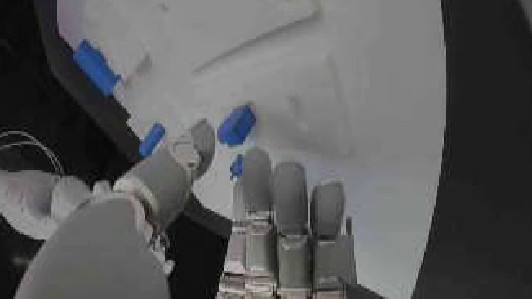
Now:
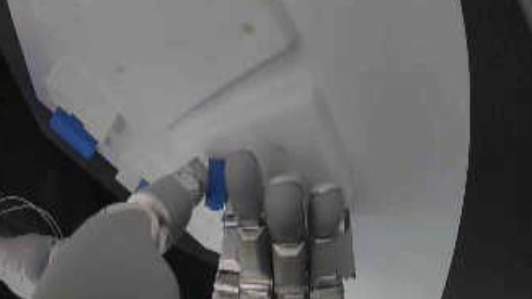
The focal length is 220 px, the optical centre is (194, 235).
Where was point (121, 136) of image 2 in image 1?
[143, 77]
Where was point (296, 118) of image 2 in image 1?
[311, 75]
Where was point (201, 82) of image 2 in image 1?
[235, 31]
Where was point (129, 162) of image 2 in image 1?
[145, 106]
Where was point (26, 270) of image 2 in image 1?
[28, 205]
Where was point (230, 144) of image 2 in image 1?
[251, 92]
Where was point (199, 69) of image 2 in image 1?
[236, 20]
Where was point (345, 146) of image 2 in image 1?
[348, 109]
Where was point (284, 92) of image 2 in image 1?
[304, 53]
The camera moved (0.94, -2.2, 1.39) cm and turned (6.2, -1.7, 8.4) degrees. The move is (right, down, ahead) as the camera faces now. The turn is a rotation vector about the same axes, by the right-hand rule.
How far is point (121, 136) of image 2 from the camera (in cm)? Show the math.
Match in image 1: (143, 77)
Lens distortion: too large to triangulate
Depth by eye ~ 21.2 cm
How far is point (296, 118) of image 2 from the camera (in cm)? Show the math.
Match in image 1: (311, 75)
Lens distortion: too large to triangulate
Depth by eye ~ 7.5 cm
